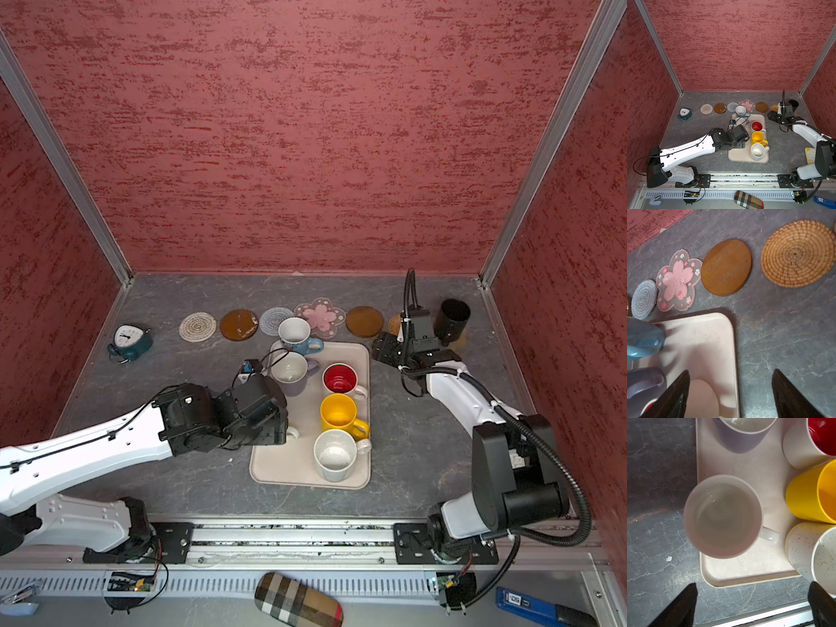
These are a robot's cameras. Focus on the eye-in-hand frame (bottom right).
Before approaching the lavender mug at <738, 433>, the arm must first move 1.7 cm left and 8.6 cm up.
Along the gripper's pointing direction, the lavender mug at <738, 433> lies ahead of the fingertips by 12.6 cm.
